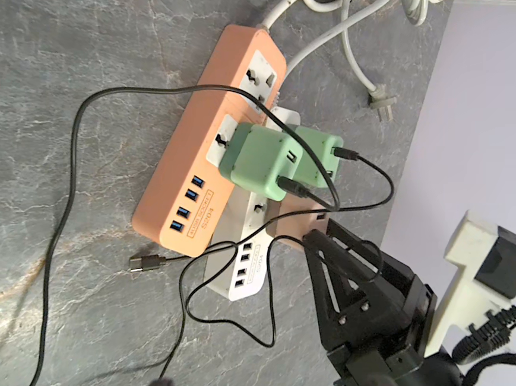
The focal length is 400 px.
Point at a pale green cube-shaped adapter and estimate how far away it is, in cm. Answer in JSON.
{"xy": [263, 153], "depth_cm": 26.7}
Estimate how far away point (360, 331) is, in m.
0.259
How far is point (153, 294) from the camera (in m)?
0.312
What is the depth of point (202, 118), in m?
0.274
